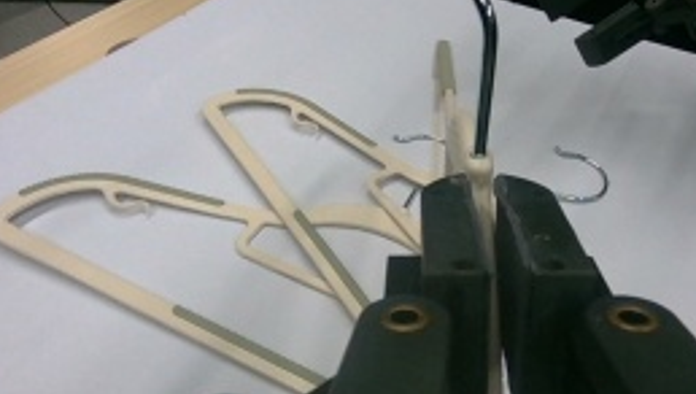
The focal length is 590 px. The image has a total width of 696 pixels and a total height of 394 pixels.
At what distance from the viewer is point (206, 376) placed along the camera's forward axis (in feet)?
0.984

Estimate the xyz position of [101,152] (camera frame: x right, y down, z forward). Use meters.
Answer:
(-0.162, -0.030, 0.415)

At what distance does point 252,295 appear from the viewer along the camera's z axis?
0.332 meters

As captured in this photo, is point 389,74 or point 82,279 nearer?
point 82,279

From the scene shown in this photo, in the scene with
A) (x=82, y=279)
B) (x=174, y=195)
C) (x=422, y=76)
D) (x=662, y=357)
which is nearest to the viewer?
(x=662, y=357)

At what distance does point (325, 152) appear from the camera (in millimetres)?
416

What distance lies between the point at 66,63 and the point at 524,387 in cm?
52.8

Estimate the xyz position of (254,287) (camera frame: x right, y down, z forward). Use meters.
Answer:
(-0.050, 0.050, 0.336)

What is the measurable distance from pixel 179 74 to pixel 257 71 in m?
0.060

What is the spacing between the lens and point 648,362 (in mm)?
59

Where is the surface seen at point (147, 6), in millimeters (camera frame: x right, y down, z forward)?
(-191, -184, 590)

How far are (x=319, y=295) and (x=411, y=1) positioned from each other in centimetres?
35.5

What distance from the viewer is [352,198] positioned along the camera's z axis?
15.07 inches

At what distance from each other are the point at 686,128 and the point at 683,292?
0.176 meters

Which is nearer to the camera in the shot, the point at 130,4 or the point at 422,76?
the point at 422,76

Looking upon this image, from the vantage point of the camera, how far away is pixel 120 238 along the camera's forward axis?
14.29 inches

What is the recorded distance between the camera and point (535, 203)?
0.097 metres

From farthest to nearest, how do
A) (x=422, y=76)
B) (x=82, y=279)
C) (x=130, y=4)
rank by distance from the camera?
(x=130, y=4)
(x=422, y=76)
(x=82, y=279)

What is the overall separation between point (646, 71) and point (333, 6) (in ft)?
0.979

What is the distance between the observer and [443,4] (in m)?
0.570

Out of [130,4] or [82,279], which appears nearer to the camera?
[82,279]

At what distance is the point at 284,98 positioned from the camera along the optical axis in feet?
1.471

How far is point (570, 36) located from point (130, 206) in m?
0.411
